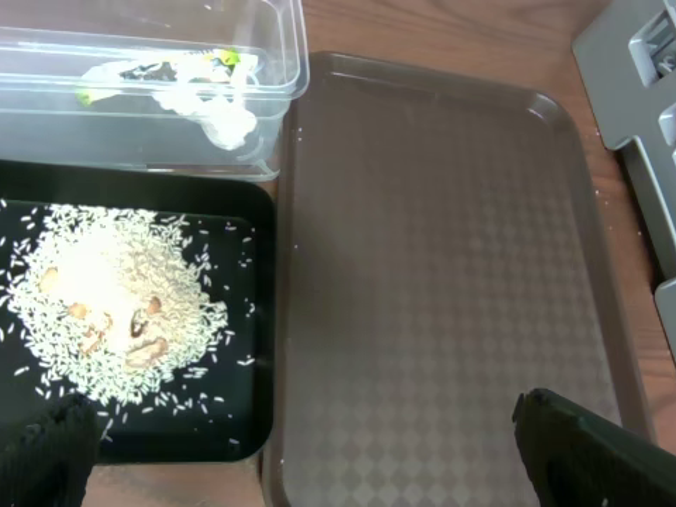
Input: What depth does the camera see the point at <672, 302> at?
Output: 42.2 centimetres
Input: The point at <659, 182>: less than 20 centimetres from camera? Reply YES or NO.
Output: NO
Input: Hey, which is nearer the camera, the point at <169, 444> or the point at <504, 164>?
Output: The point at <169, 444>
